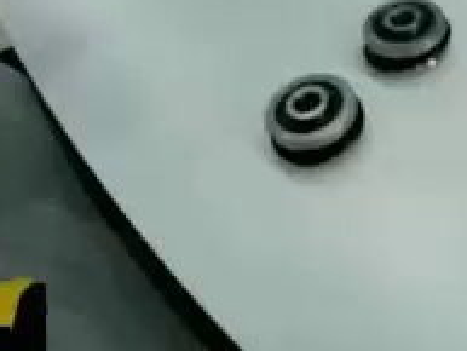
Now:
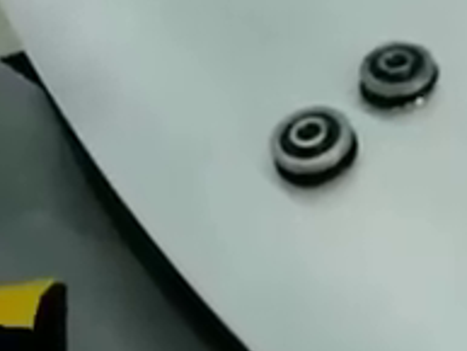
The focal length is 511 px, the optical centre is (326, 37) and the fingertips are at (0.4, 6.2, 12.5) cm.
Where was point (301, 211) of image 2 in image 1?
[302, 192]
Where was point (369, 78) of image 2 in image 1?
[373, 39]
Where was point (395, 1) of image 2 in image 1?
out of view
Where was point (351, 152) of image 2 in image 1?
[357, 123]
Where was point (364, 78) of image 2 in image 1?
[367, 39]
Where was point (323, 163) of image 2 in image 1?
[325, 137]
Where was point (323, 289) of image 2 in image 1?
[325, 277]
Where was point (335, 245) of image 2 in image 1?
[339, 228]
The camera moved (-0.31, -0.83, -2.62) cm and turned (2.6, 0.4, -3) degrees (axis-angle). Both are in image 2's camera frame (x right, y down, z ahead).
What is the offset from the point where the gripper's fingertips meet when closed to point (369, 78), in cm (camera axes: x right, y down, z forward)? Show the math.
Same point in image 1: (373, 39)
Lens distortion: small
With the camera's turn undone = (373, 39) rotated by (-2.6, -0.4, 3) degrees = (369, 65)
Shift in y = 65 - 78 = -13 px
Pixels from centre = 65 - 37 = 28 px
Depth = (focal length * move down - pixels from centre * move ahead) / shift = (511 * (-0.83) - 28 * (-2.62)) / (-13) = (-424.13 - (-73.36)) / (-13) = -350.77 / (-13) = 27.0 cm
Right of the camera = (x - centre x) * depth / focal length = (369 - 326) * 27.0 / 511 = 2.3 cm
Down from the camera = (y - centre y) * depth / focal length = (78 - 37) * 27.0 / 511 = 2.2 cm
Offset = (right, down, depth) - fingertips = (2.3, 2.2, 27.0) - (0.4, 6.2, 12.5) = (1.9, -4.0, 14.5) cm
Between the fingers? no
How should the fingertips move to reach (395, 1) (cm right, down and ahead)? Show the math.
Same point in image 1: out of view, so can't triangulate
Depth ~ 36.8 cm
Right of the camera = (x - centre x) * depth / focal length = (395 - 326) * 36.8 / 511 = 5.0 cm
Down from the camera = (y - centre y) * depth / focal length = (1 - 37) * 36.8 / 511 = -2.6 cm
Offset = (right, down, depth) - fingertips = (5.0, -2.6, 36.8) - (0.4, 6.2, 12.5) = (4.6, -8.8, 24.3) cm
Between the fingers? no
